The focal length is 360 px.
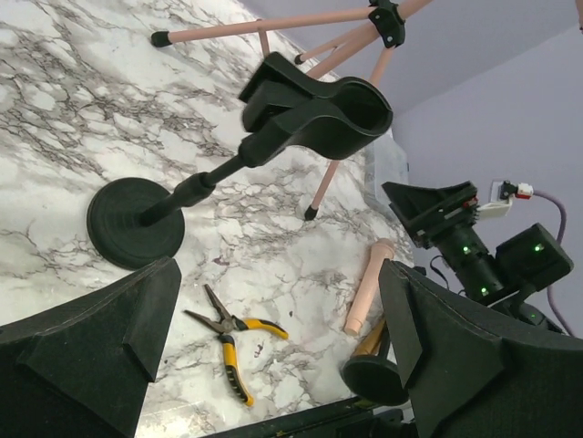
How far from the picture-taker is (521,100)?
32.79 inches

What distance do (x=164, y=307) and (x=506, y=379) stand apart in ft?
0.376

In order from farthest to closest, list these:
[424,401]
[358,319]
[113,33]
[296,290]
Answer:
[358,319], [296,290], [113,33], [424,401]

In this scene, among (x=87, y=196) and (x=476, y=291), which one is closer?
(x=87, y=196)

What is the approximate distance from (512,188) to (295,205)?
33.4cm

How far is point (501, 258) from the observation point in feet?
1.528

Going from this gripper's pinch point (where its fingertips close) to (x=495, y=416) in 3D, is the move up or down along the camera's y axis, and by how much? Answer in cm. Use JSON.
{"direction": "down", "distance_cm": 2.0}

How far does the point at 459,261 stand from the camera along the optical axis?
0.492 meters

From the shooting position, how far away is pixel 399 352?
13.2cm

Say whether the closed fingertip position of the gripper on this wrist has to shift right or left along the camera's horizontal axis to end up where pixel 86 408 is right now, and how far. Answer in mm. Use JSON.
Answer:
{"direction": "left", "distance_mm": 44}

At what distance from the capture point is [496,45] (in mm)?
823

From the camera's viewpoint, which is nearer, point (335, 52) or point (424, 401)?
point (424, 401)

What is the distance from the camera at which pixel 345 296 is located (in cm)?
67.0

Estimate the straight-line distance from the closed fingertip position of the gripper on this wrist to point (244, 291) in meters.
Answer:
0.370

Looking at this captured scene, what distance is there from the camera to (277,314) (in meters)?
0.536

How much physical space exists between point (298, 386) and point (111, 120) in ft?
1.451

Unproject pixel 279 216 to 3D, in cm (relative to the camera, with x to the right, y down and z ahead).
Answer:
(-2.5, -1.1, 59.5)

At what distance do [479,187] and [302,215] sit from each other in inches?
19.58

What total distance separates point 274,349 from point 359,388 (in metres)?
0.183

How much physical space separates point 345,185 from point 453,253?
320mm

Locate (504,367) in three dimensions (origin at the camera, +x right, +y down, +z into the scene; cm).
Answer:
(3.9, 2.7, 6.6)

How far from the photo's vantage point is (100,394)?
92 millimetres

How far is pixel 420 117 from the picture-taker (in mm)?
1018

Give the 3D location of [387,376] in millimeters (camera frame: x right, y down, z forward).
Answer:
(145, 238, 553)

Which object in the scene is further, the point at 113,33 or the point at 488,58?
the point at 488,58

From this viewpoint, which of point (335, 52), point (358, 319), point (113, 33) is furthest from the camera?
point (358, 319)

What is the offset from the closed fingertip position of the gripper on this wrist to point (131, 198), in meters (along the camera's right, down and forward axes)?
(-0.179, -0.047, 0.256)
